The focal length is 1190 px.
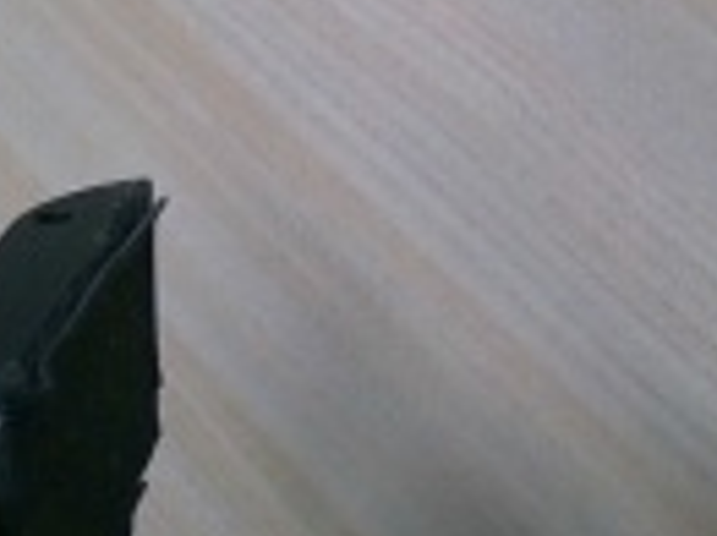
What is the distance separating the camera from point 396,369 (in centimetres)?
13.6

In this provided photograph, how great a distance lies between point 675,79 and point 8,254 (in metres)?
0.09

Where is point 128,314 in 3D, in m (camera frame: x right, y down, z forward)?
(-0.017, 0.003, 0.088)

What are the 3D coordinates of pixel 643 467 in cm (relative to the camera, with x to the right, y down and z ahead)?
(3.0, 2.1, 12.7)

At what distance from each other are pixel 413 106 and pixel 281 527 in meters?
0.05

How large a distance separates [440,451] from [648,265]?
0.104ft

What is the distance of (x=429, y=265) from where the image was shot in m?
0.14

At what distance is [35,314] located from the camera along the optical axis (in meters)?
0.08

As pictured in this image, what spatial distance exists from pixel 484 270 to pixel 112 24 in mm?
63

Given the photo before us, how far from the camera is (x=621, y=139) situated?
0.14 m

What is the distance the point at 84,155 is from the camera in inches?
6.06

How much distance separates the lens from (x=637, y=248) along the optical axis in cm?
13.6

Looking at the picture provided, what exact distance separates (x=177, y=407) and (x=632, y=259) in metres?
0.06

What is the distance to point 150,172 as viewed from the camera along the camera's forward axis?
0.15 metres

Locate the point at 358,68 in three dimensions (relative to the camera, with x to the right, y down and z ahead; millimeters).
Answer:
(0, -26, 152)

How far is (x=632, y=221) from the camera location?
0.14 metres

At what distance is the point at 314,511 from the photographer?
131 mm
